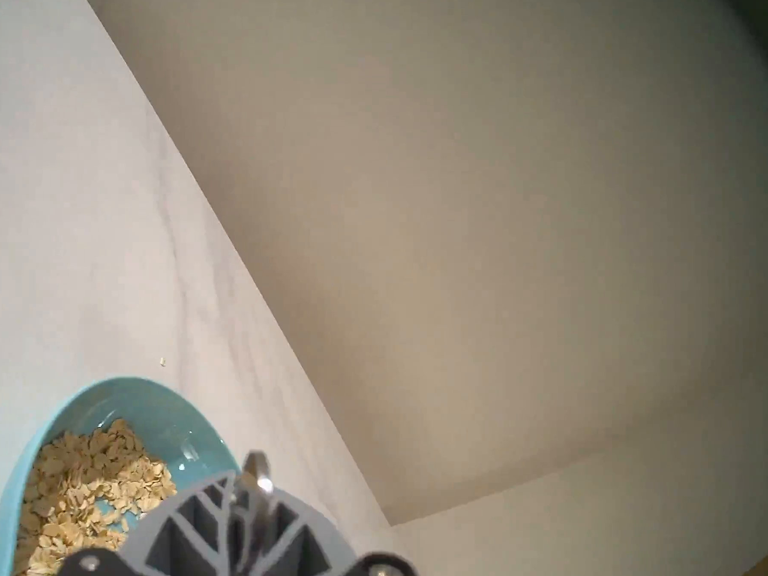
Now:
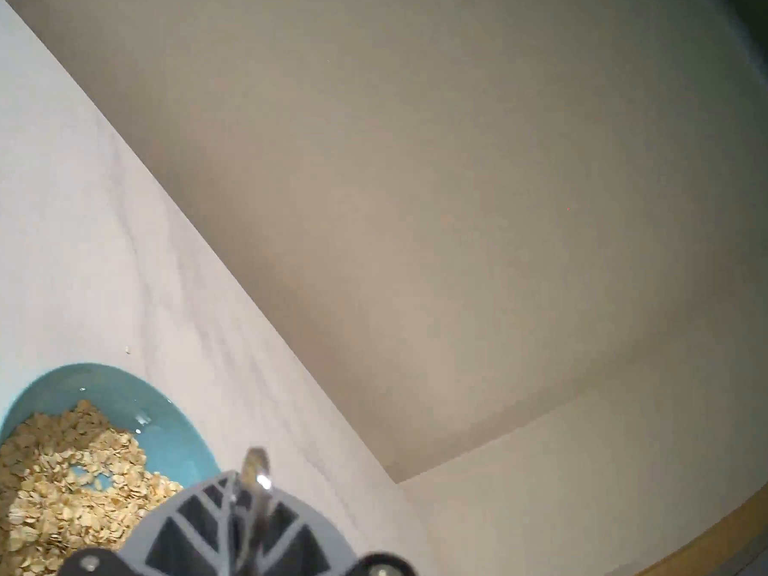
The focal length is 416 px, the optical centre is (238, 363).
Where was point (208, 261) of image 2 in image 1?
[239, 274]
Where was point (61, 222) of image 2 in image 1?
[105, 207]
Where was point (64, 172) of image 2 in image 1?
[112, 155]
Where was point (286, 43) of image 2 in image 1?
[350, 62]
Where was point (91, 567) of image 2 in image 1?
on the gripper
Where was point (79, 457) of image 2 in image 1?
[107, 489]
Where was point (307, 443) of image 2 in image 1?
[320, 480]
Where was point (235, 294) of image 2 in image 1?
[261, 312]
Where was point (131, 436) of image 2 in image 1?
[164, 467]
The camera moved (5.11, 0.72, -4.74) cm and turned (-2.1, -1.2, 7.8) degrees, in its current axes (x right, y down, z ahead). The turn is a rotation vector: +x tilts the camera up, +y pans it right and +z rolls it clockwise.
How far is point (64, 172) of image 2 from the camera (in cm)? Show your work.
Same point in image 1: (112, 155)
Lens distortion: too large to triangulate
Depth ≈ 48.7 cm
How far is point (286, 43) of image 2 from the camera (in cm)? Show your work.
Same point in image 1: (350, 62)
Lens distortion: too large to triangulate
Depth ≈ 72.8 cm
